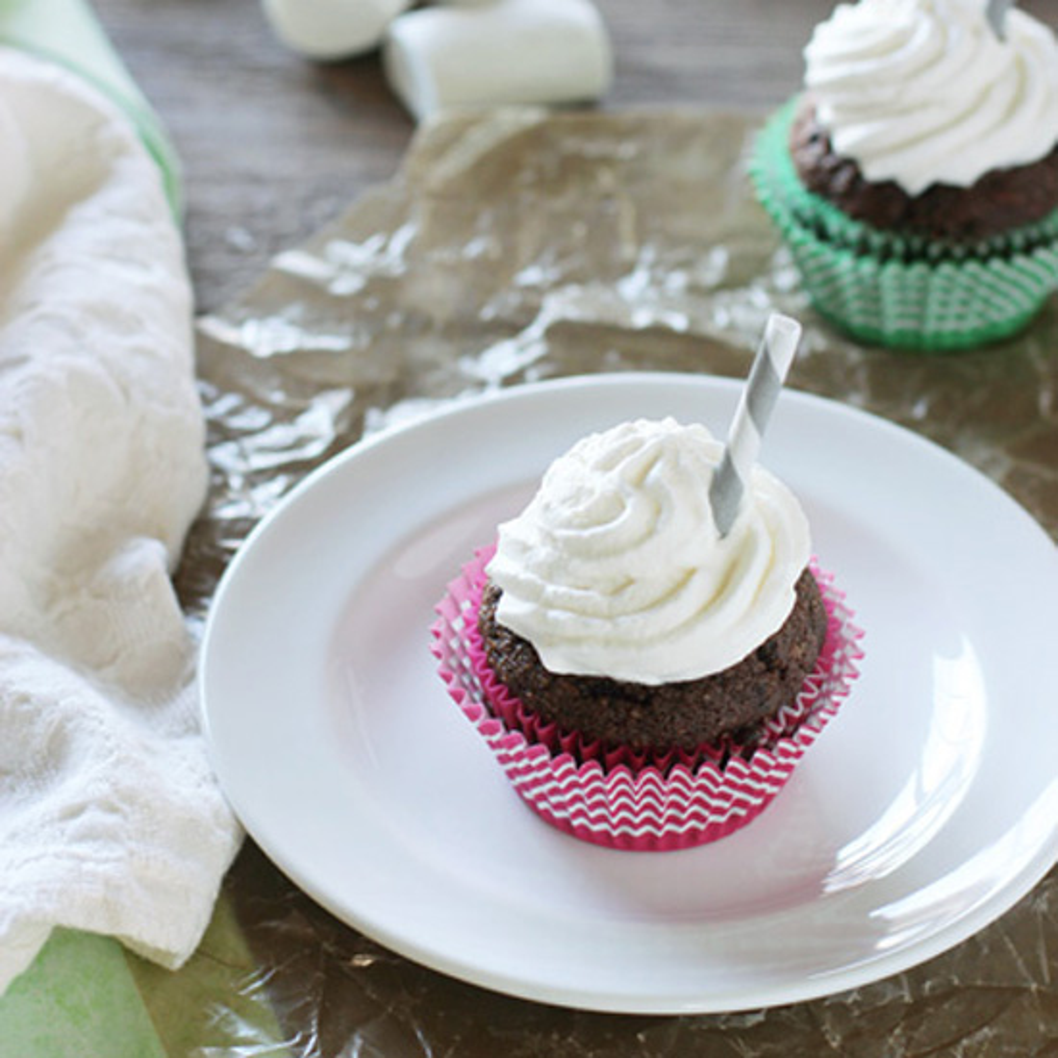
the frosting swirl at (647, 558) range from camera:
41.6 centimeters
estimated depth of the pink chevron cupcake liner at (628, 774):
43.0 centimeters
the frosting swirl at (647, 558) / the pink chevron cupcake liner at (628, 774) distance:
4.1 centimeters
the cupcake with white frosting at (647, 643) distance to camera:
41.5 centimeters
depth of the gray striped paper straw at (753, 418):
40.2 centimeters
measured depth of the spot at (887, 837):
44.3 centimeters
dist the spot at (312, 620) to the gray striped paper straw at (753, 418):
12.0 centimeters
the spot at (56, 529) depth value:
49.7 centimeters
